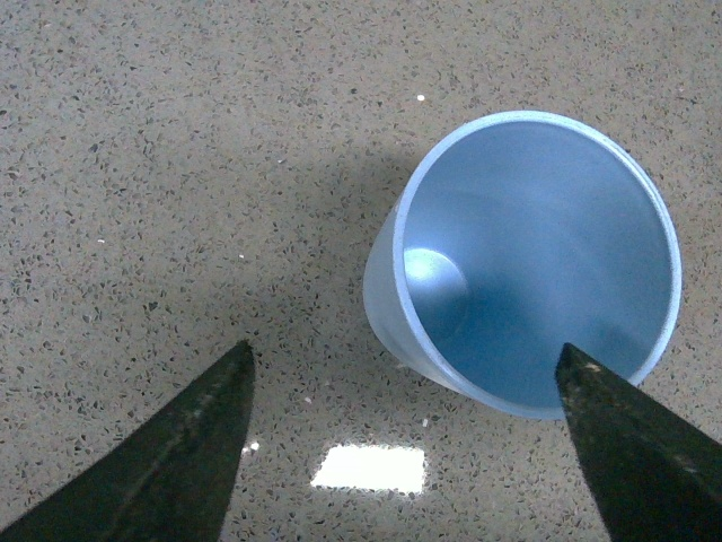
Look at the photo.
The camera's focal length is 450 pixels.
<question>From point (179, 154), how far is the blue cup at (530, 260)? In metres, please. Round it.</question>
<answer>0.16 m</answer>
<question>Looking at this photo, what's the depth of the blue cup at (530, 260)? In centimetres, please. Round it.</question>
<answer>I'd say 17 cm.</answer>
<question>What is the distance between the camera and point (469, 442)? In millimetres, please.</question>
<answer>Its depth is about 203 mm.</answer>
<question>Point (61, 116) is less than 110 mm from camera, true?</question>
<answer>No</answer>
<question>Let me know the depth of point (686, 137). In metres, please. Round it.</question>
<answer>Looks like 0.26 m.</answer>
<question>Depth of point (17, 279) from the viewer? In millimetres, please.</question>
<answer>The depth is 181 mm.</answer>
